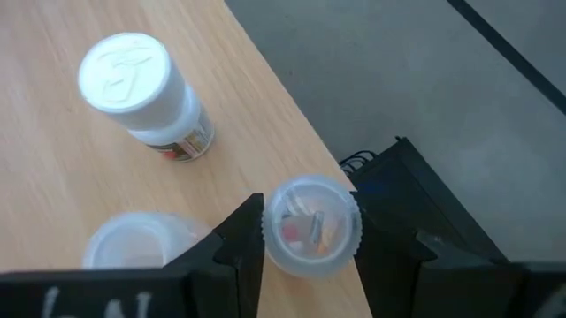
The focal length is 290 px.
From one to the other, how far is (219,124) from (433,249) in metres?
0.123

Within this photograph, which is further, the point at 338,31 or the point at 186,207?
the point at 338,31

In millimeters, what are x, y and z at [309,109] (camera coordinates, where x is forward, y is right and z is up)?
(988, 94, 172)

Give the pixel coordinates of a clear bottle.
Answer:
[311,224]

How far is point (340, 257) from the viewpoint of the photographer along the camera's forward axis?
0.288 ft

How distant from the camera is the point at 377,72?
1033mm

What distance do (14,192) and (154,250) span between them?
12.2 cm

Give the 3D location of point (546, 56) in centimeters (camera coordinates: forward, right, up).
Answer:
(104.7, 97.6, 38.3)

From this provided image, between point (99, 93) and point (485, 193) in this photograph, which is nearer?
point (99, 93)

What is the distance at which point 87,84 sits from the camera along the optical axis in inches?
3.96

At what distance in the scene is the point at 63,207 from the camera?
0.147 metres

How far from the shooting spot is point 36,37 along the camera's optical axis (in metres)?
0.181

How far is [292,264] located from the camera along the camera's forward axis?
0.286 ft

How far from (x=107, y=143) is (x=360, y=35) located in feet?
3.618

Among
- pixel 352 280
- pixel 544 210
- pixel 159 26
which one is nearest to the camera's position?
pixel 352 280

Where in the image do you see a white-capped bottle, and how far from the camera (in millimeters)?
[141, 93], 102 millimeters

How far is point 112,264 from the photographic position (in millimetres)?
85

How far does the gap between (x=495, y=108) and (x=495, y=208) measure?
1.175 ft

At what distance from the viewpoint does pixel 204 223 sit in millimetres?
141
